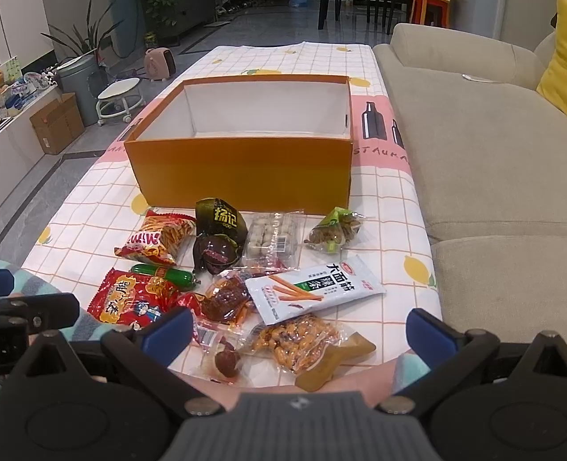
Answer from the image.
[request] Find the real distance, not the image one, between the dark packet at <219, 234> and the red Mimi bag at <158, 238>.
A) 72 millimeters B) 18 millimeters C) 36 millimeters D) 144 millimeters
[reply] A
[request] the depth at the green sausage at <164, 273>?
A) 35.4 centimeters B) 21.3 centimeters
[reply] A
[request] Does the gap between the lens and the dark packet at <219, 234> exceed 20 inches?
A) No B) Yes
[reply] A
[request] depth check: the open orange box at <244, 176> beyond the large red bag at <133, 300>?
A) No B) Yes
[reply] B
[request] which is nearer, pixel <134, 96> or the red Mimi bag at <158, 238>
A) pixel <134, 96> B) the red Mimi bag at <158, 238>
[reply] B
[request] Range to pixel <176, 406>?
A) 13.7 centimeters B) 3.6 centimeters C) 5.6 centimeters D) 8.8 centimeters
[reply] C
